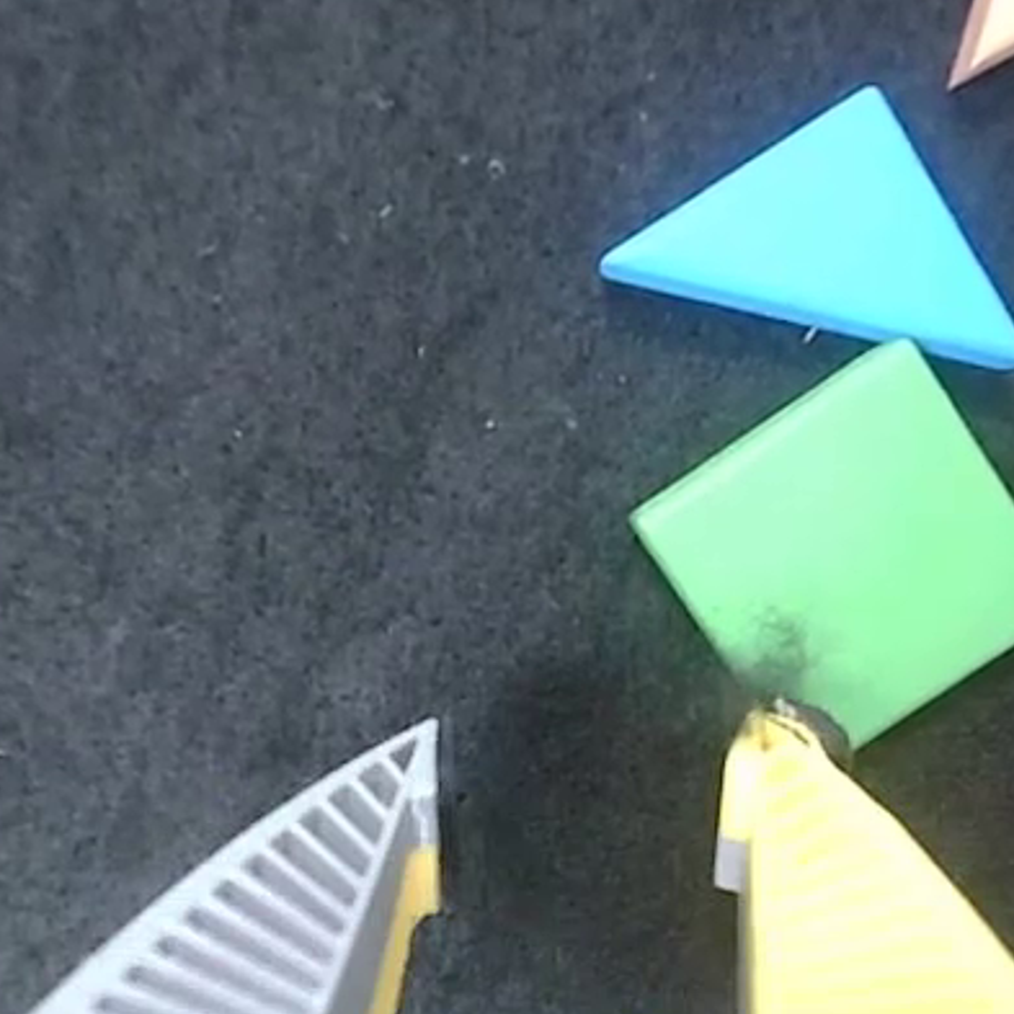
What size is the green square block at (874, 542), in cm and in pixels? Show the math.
Physical span: about 3.5 cm
Edge pixels: (719, 647), (989, 466)
Apparent span = sqrt((989 - 719)^2 + (647 - 466)^2) = 325 px
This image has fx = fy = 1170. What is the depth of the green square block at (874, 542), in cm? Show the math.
Distance = focal length * physical span / apparent span = 1170 * 3.5 / 325 = 12.6 cm
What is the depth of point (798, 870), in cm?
10.0
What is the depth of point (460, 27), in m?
0.13
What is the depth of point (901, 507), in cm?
12.6
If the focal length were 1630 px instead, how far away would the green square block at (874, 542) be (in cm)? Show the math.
Distance = focal length * physical span / apparent span = 1630 * 3.5 / 325 = 17.6 cm
